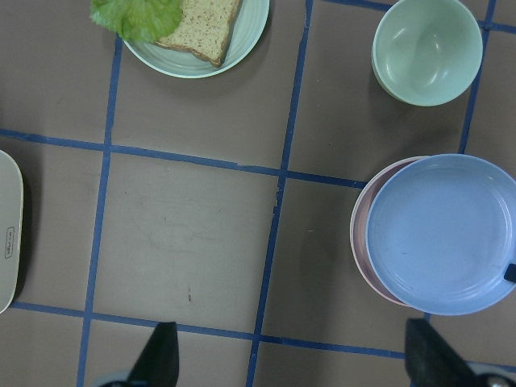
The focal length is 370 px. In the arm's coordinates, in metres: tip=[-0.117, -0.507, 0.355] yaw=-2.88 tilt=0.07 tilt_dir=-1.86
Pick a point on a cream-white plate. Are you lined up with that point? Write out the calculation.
Cream-white plate: pixel (181, 64)
Where the gripper would land: (261, 222)
Offset right in the image ≈ -0.103 m
Offset up in the image ≈ 0.214 m
Image right, in the arm's axes = (cos(yaw), sin(yaw)) = (cos(-2.88), sin(-2.88)) = (-0.966, -0.259)
Image up, in the arm's axes = (-sin(yaw), cos(yaw)) = (0.259, -0.966)
Move = offset right * image right + offset up * image up = -0.103 * (-0.966, -0.259) + 0.214 * (0.259, -0.966) = (0.155, -0.180) m
Target = tip + move = (-0.117, -0.507) + (0.155, -0.180) = (0.038, -0.687) m
Distance to move = sqrt(0.155^2 + (-0.180)^2) = 0.238 m
Lined up (within 0.02 m)? 0.238 >= 0.02, so no
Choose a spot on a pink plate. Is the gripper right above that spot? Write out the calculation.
Pink plate: pixel (360, 210)
Where the gripper would land: (261, 222)
Offset right in the image ≈ 0.133 m
Offset up in the image ≈ 0.017 m
Image right, in the arm's axes = (cos(yaw), sin(yaw)) = (cos(-2.88), sin(-2.88)) = (-0.966, -0.259)
Image up, in the arm's axes = (-sin(yaw), cos(yaw)) = (0.259, -0.966)
Move = offset right * image right + offset up * image up = 0.133 * (-0.966, -0.259) + 0.017 * (0.259, -0.966) = (-0.124, -0.051) m
Target = tip + move = (-0.117, -0.507) + (-0.124, -0.051) = (-0.241, -0.558) m
Distance to move = sqrt((-0.124)^2 + (-0.051)^2) = 0.134 m
Lined up (within 0.02 m)? 0.134 >= 0.02, so no
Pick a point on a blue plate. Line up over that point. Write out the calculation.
Blue plate: pixel (441, 226)
Where the gripper would land: (261, 222)
Offset right in the image ≈ 0.226 m
Offset up in the image ≈ -0.003 m
Image right, in the arm's axes = (cos(yaw), sin(yaw)) = (cos(-2.88), sin(-2.88)) = (-0.966, -0.259)
Image up, in the arm's axes = (-sin(yaw), cos(yaw)) = (0.259, -0.966)
Move = offset right * image right + offset up * image up = 0.226 * (-0.966, -0.259) + (-0.003) * (0.259, -0.966) = (-0.219, -0.056) m
Target = tip + move = (-0.117, -0.507) + (-0.219, -0.056) = (-0.336, -0.563) m
Distance to move = sqrt((-0.219)^2 + (-0.056)^2) = 0.226 m
Already lined up (within 0.02 m)? 0.226 >= 0.02, so no
